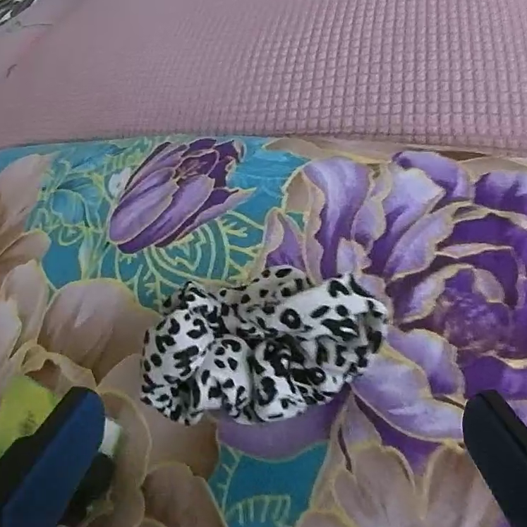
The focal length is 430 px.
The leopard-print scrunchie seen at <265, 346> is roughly 0.051 m across.
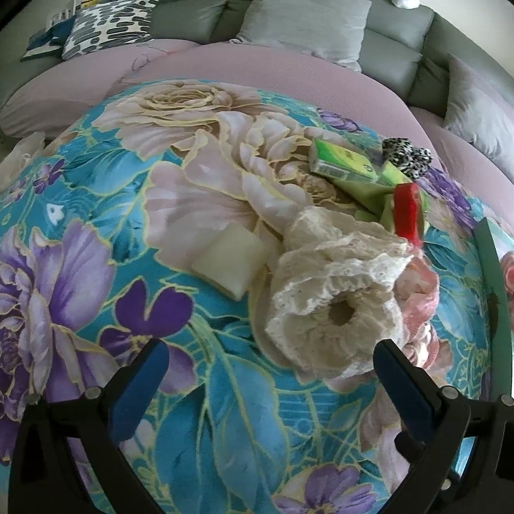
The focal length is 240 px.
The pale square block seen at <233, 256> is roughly 0.036 m across.
